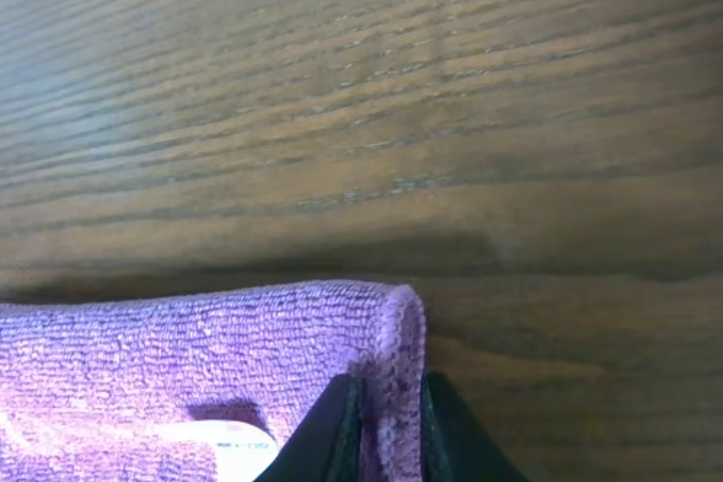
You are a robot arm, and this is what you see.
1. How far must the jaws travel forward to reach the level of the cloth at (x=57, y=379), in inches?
1.4 in
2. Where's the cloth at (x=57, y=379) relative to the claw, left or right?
left
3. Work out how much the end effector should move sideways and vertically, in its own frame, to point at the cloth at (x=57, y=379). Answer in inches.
left by 3.8 in, down by 1.0 in
